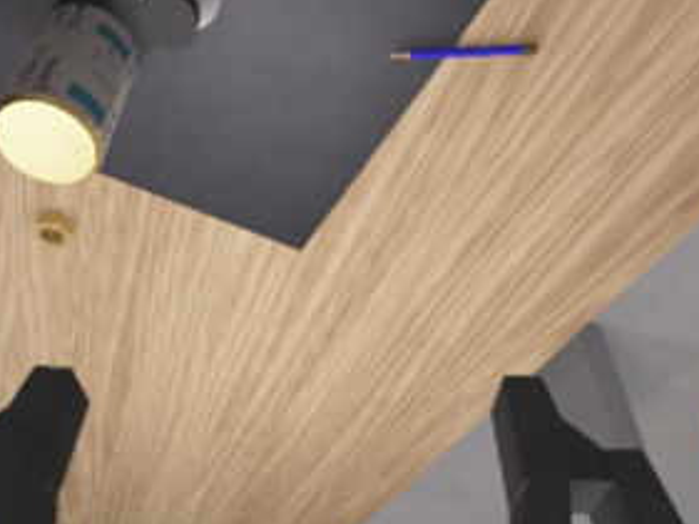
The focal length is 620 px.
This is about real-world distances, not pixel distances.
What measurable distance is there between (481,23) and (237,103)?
0.635ft

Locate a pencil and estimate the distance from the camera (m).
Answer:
[468,50], 0.472 m

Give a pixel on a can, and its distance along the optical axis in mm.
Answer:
(65, 95), 367 mm

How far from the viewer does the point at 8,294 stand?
65.6 cm

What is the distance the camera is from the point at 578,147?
548mm

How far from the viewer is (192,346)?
0.73m

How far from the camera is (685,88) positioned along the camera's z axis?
1.675ft

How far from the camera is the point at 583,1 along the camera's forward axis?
0.46 m

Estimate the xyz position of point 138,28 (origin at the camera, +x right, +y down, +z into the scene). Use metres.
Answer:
(-0.154, -0.167, 0.457)

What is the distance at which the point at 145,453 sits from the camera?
0.93m

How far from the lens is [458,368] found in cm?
78.6

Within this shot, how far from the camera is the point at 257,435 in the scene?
89.7cm

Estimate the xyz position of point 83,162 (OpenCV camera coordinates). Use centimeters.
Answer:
(-16.8, -6.2, 38.9)

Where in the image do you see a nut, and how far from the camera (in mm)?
[50,234], 588 mm

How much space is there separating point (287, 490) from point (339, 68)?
2.576ft
